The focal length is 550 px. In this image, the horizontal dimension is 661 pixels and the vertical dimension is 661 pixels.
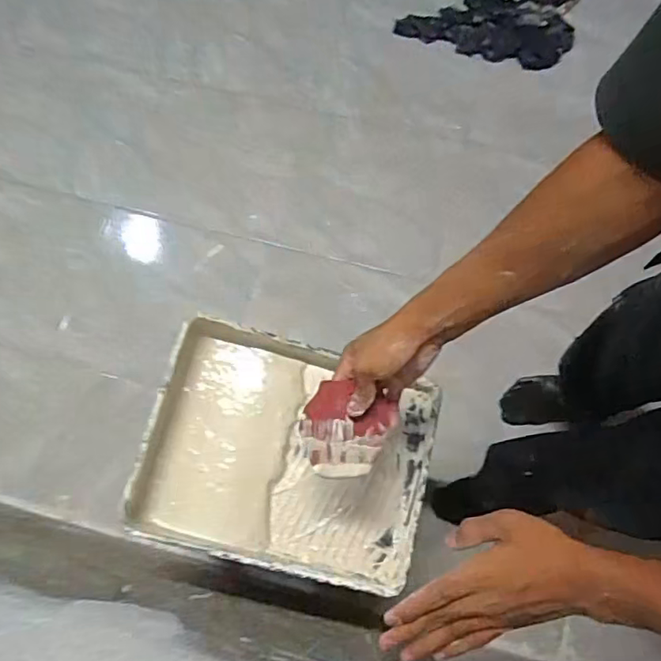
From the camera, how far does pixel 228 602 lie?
2.691 feet

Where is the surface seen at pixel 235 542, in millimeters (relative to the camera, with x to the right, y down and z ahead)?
(-119, 264, 684)

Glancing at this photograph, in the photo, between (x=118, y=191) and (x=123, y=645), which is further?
(x=118, y=191)

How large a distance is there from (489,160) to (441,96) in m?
0.232

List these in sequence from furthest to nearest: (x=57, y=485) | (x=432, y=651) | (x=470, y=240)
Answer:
(x=470, y=240), (x=57, y=485), (x=432, y=651)

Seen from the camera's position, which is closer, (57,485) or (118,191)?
(57,485)

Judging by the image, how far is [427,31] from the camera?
1436mm

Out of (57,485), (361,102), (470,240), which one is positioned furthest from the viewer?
(361,102)

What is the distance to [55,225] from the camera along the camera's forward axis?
132.5 cm

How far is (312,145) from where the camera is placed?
137.4cm

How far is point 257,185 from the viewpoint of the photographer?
1.327 m

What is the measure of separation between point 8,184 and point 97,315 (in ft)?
1.430

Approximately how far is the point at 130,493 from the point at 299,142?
1.007 meters

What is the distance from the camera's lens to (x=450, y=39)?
143.3 centimetres

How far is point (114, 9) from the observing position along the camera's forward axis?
148.5 centimetres

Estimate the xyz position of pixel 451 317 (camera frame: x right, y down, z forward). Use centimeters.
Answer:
(11.0, -1.2, 49.4)

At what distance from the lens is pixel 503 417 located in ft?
3.873

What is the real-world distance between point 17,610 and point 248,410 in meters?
0.317

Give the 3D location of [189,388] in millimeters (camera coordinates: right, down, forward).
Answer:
(-182, 75, 706)

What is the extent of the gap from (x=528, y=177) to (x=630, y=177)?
970mm

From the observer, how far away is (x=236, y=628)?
69.2 cm

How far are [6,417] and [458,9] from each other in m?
1.478

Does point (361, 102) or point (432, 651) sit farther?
point (361, 102)
